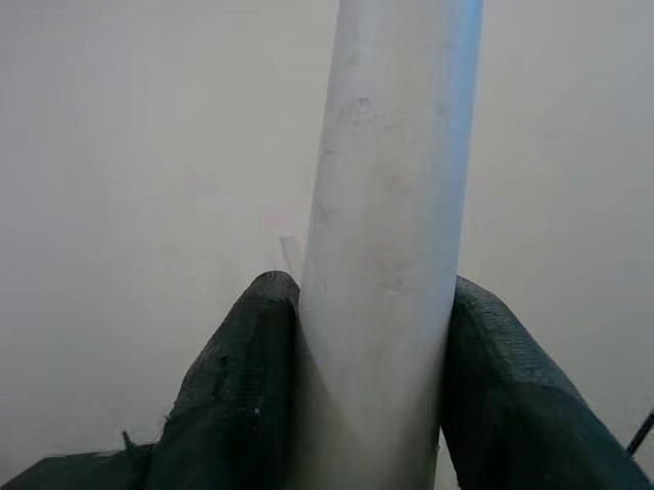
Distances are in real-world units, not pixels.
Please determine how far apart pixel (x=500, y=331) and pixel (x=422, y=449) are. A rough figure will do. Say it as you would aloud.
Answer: twenty-five millimetres
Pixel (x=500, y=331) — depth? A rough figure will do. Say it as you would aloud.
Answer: sixty-nine millimetres
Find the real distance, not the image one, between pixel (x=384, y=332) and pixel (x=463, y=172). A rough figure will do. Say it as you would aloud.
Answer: thirty-two millimetres
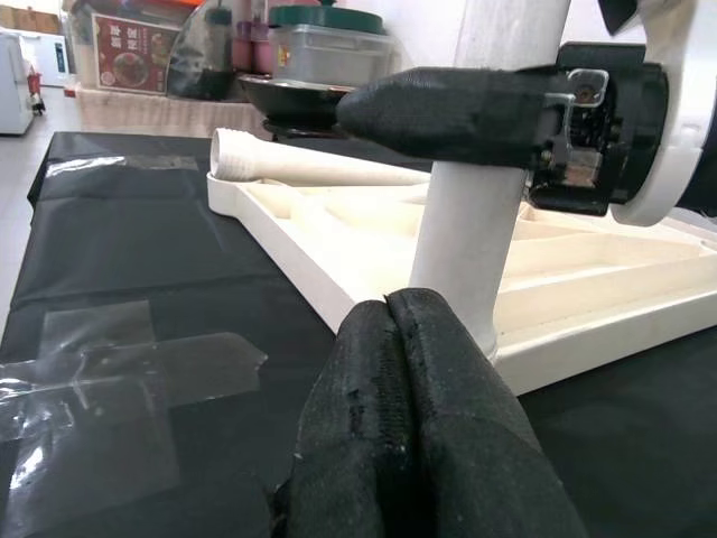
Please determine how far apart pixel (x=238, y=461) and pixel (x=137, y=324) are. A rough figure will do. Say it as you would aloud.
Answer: one hundred twenty-seven millimetres
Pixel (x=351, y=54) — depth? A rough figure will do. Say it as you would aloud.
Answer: one thousand one hundred twenty-six millimetres
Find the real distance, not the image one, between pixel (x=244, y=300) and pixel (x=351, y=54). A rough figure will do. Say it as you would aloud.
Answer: nine hundred eighty-eight millimetres
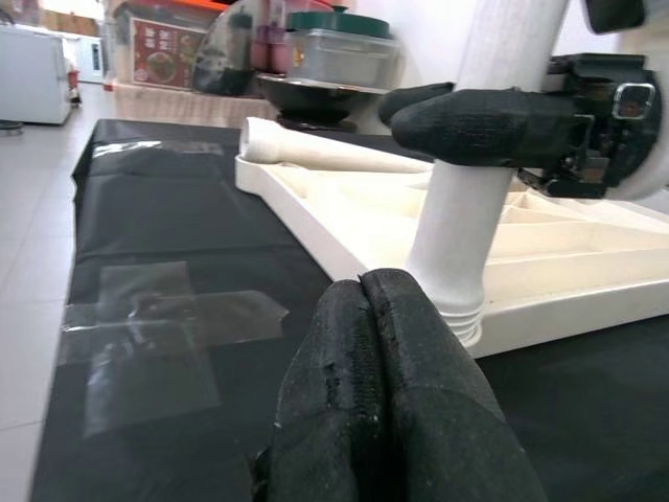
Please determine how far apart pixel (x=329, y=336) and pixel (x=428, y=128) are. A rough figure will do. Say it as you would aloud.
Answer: one hundred nineteen millimetres
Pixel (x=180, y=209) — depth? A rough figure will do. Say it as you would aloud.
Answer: four hundred seventeen millimetres
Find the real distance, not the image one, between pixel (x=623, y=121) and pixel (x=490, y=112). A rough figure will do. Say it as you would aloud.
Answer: fifty-four millimetres
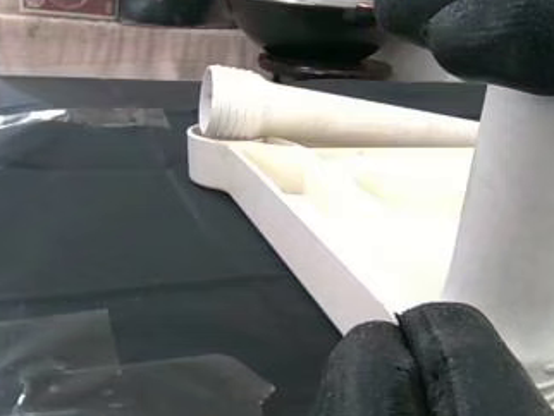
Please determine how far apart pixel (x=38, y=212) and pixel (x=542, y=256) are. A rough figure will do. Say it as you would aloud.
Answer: three hundred thirty-six millimetres
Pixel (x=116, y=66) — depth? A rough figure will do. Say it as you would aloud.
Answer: one thousand three hundred seventy-two millimetres
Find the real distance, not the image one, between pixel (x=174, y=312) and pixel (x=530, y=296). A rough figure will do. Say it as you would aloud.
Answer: one hundred ninety-one millimetres
